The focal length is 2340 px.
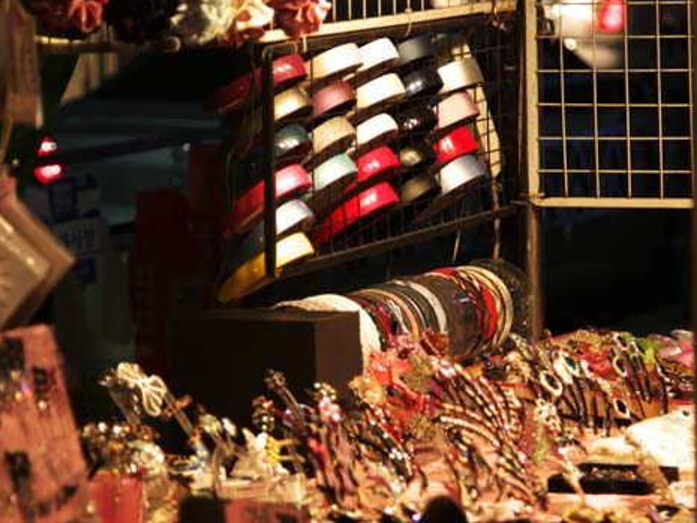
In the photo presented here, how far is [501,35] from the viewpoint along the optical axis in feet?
18.2

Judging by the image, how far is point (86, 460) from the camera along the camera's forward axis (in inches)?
144

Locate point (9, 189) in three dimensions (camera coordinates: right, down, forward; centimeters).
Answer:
(-45, -10, 312)

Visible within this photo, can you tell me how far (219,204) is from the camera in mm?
5608

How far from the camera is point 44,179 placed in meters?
8.16

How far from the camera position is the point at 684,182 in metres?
13.7

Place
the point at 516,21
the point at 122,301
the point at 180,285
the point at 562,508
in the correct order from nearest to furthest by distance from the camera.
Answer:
1. the point at 562,508
2. the point at 516,21
3. the point at 180,285
4. the point at 122,301

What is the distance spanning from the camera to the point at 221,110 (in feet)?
14.4

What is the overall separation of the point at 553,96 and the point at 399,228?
2.75ft

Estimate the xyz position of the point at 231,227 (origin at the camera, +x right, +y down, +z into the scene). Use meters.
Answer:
(-0.22, -0.07, 4.46)

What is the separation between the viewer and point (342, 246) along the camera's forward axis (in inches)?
194

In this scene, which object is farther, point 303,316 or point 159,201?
point 159,201

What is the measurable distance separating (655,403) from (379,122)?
81cm

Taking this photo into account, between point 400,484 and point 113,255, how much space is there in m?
5.65

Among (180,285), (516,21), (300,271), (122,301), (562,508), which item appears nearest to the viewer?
(562,508)

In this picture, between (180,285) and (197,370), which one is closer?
(197,370)

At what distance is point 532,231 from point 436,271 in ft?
1.30

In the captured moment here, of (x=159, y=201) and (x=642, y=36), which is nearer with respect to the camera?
(x=642, y=36)

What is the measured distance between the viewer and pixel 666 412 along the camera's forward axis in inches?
188

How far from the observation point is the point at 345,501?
3855 millimetres

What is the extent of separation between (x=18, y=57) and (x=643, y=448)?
157 cm

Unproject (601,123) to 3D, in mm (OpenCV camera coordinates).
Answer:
(1202, -654, 11068)

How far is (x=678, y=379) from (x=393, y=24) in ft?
3.17
